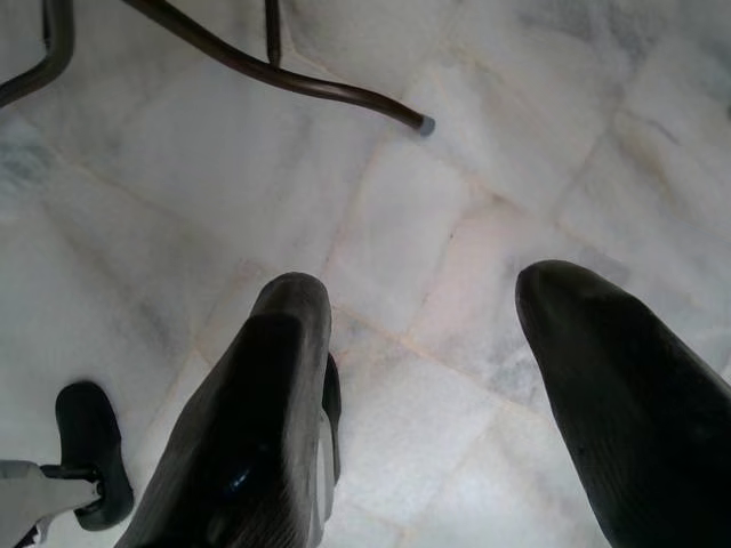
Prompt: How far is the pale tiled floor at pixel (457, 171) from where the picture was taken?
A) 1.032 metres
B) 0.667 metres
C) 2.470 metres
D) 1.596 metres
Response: B

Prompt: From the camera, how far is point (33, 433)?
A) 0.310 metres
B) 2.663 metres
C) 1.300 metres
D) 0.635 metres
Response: D

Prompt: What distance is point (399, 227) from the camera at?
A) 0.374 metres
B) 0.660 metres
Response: B

